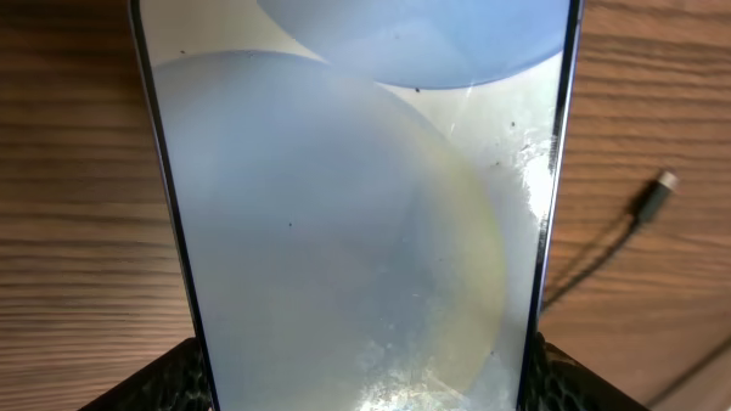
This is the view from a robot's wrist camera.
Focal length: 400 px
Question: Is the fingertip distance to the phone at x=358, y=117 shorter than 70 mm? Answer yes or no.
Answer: Yes.

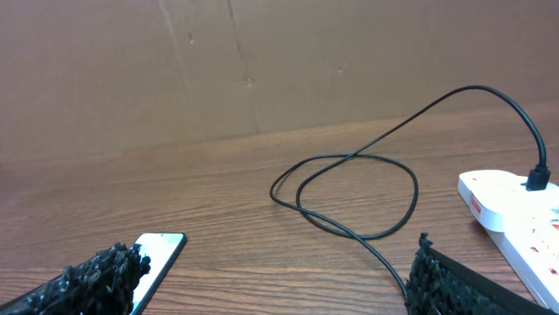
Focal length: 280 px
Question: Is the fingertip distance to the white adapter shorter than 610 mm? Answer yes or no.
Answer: Yes.

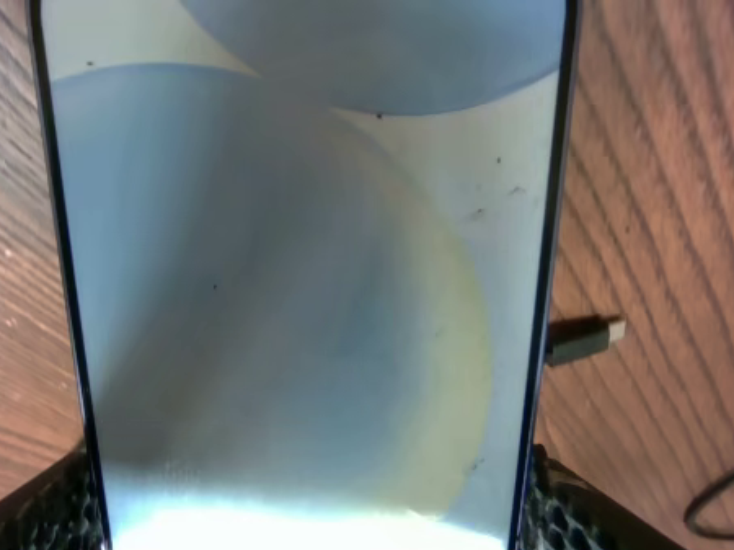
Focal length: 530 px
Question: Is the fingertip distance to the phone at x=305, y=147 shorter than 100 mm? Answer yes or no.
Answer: Yes.

